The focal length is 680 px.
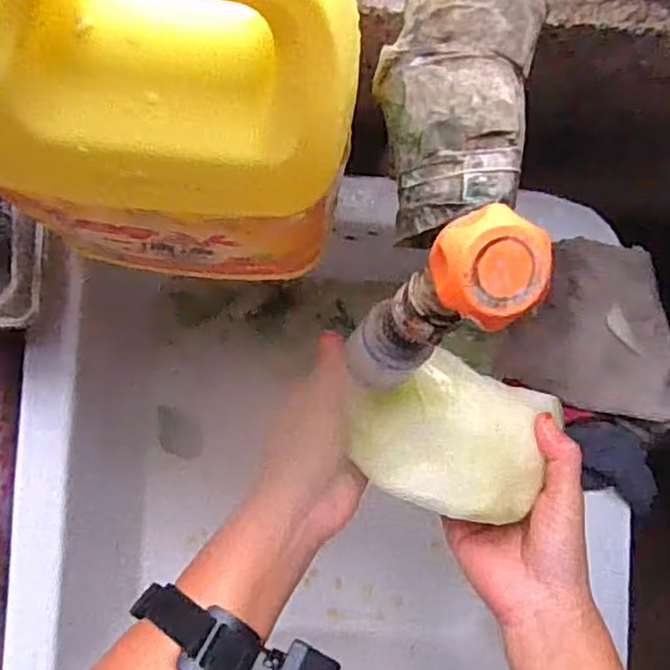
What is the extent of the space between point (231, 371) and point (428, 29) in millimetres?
455

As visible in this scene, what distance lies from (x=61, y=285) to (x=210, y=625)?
271 millimetres

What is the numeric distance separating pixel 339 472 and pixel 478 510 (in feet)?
0.285

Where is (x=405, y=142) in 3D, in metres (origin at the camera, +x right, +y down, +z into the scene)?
(0.029, -0.079, 0.281)

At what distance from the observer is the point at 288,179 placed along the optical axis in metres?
0.284

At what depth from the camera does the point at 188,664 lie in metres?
0.344

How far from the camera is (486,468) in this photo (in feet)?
1.338

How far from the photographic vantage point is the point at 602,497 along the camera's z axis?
1.702ft

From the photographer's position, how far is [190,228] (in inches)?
13.34

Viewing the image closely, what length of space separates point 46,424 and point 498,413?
319 millimetres

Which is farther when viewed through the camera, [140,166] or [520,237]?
[140,166]

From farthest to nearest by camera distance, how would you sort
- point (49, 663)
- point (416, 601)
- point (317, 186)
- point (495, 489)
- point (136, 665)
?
point (416, 601), point (49, 663), point (495, 489), point (136, 665), point (317, 186)

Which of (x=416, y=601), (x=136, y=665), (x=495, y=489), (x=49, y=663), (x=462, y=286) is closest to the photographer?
(x=462, y=286)

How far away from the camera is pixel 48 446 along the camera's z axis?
1.627ft

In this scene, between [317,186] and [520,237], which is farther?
[317,186]

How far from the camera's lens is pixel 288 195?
292mm

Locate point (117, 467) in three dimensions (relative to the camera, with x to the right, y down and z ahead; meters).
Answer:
(-0.210, 0.128, 0.661)

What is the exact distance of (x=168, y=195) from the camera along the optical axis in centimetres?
29.9

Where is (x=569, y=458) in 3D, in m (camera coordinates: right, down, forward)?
(0.145, 0.076, 0.422)

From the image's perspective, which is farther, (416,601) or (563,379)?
(416,601)

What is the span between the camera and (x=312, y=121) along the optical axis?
10.58 inches

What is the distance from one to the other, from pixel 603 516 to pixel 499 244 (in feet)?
1.168

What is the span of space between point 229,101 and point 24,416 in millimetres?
329
